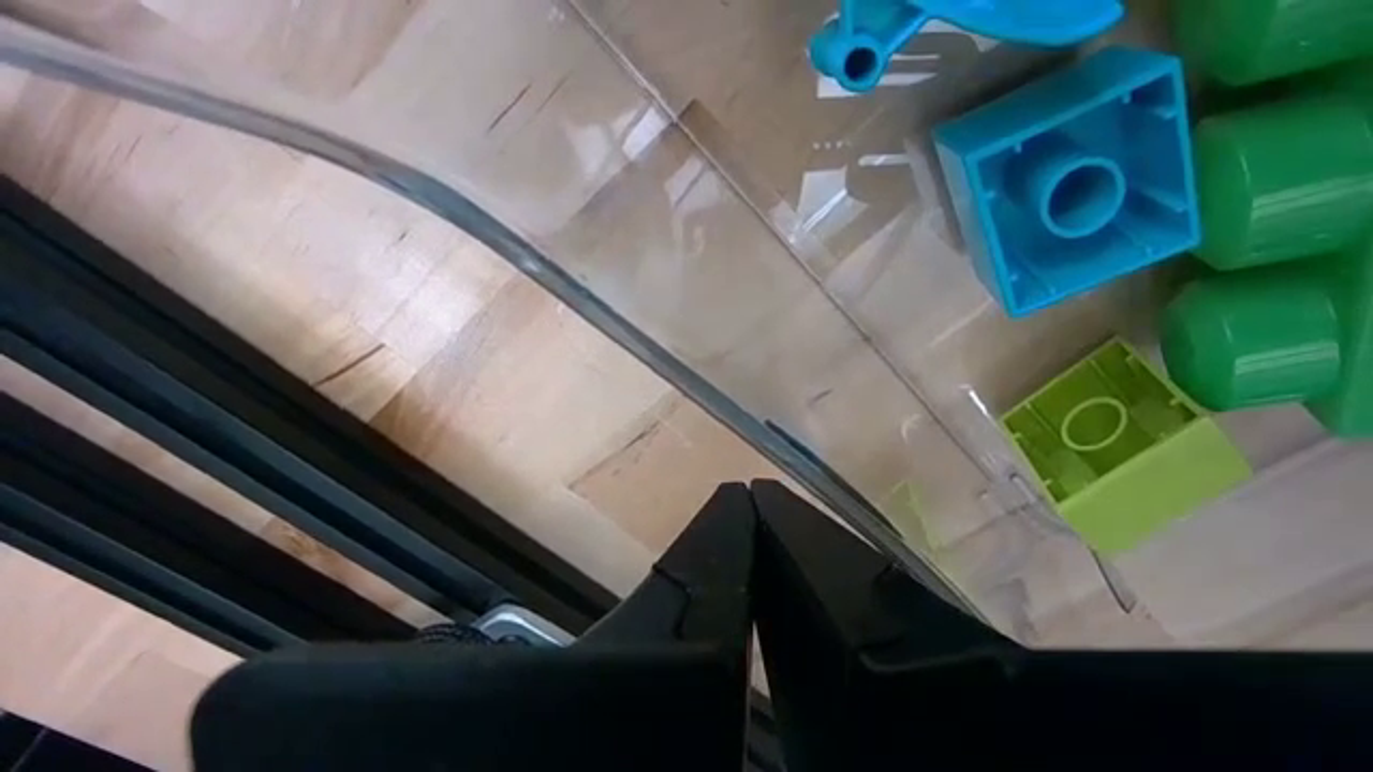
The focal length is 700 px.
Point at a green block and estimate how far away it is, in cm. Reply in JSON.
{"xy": [1131, 457], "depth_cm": 13.9}
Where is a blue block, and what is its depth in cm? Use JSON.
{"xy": [1065, 159], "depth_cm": 11.4}
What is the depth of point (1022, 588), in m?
0.20
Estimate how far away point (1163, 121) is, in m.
0.11
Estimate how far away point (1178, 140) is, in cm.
11.2
